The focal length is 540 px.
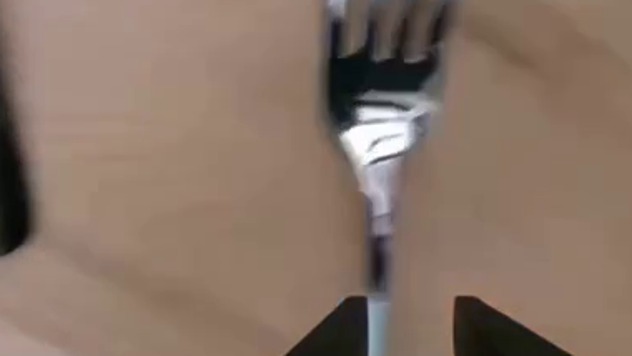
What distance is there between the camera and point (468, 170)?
0.401ft

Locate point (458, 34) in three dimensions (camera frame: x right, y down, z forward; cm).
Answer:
(3.1, -3.1, 11.7)

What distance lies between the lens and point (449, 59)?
0.118 meters

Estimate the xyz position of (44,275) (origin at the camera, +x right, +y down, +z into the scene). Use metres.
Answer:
(-0.059, 0.021, 0.121)

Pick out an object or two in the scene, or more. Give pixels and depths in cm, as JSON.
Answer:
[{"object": "fork", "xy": [390, 25], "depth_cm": 11.6}]

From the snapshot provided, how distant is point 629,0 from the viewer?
0.387 ft

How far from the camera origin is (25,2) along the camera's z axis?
0.113 m

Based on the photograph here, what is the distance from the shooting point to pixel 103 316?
123mm

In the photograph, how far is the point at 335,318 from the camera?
8.9 cm

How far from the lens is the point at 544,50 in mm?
119

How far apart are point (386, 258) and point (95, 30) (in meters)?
0.077

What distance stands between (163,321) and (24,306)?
3.0 cm

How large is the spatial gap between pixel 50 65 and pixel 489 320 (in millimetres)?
98

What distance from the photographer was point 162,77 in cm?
11.6
